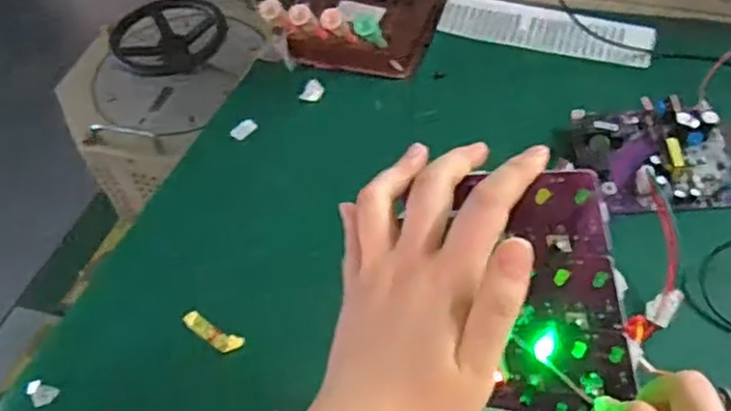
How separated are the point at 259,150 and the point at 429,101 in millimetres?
163

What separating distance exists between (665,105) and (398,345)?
0.378m

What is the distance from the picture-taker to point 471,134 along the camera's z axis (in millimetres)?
613

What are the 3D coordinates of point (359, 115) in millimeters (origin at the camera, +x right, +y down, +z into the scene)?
(-6, -84, 644)

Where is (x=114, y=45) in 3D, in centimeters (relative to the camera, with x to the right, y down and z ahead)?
(-34.2, -21.9, 95.9)

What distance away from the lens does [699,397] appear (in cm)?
31.5

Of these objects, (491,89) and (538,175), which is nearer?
(538,175)

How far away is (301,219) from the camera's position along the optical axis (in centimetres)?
58.4

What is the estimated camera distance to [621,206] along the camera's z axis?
0.547 meters

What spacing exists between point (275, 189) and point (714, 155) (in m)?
0.369

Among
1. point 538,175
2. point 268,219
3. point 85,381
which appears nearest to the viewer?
point 538,175

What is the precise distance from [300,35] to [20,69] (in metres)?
1.904

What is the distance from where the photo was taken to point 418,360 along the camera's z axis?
30.5 cm

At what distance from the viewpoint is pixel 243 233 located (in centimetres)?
58.0

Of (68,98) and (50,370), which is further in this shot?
(68,98)

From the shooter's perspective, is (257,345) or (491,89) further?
(491,89)

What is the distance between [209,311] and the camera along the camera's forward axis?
0.540 m

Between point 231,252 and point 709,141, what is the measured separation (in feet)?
1.319

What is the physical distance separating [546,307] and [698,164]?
25.8 centimetres

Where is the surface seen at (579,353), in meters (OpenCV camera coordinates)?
(0.115, 0.080, 0.373)

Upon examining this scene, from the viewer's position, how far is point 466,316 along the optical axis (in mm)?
306

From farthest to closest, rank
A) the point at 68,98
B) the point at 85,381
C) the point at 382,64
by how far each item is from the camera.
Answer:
the point at 68,98 > the point at 382,64 > the point at 85,381

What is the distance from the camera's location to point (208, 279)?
0.554 meters
